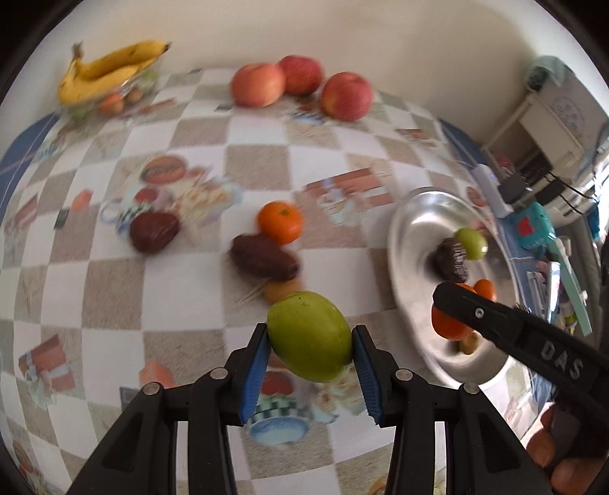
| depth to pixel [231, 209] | 19.3 cm. |
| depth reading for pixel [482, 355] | 20.6 cm. |
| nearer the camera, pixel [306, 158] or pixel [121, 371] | Pixel [121, 371]. |
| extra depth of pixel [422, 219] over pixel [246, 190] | 4.2 cm. |
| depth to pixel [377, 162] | 25.8 cm. |
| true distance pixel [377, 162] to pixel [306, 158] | 9.1 cm. |
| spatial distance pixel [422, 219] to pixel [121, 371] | 32.7 cm. |
